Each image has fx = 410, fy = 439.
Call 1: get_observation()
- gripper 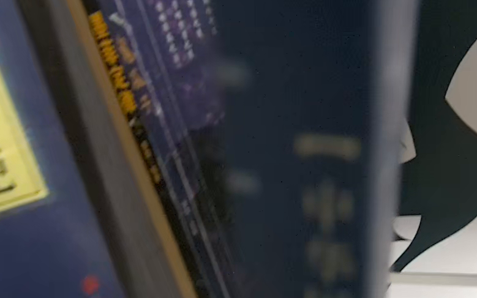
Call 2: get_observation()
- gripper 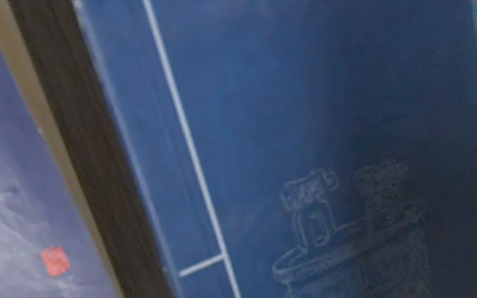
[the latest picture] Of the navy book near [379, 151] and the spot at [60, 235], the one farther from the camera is the spot at [60, 235].
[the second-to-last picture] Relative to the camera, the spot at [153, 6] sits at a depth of 18.0 centimeters.
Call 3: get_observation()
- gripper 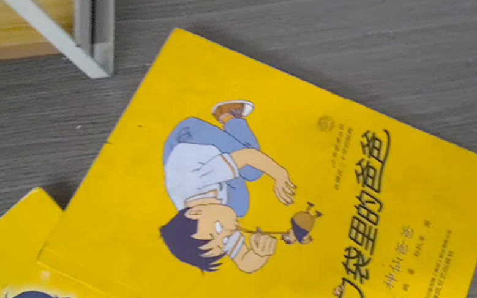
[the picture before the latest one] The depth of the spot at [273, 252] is 8.8 centimeters.
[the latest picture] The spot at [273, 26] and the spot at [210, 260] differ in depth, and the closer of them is the spot at [210, 260].
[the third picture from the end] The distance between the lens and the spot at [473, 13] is 33.4 centimeters.
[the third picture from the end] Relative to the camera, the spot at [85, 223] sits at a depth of 19.4 centimeters.
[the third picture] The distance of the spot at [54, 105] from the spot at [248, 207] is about 14.5 centimeters.
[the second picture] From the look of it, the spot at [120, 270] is 14.8 centimeters from the camera.
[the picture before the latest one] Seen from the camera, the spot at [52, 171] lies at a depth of 12.1 centimeters.
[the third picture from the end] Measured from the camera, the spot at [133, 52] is 17.6 centimeters away.
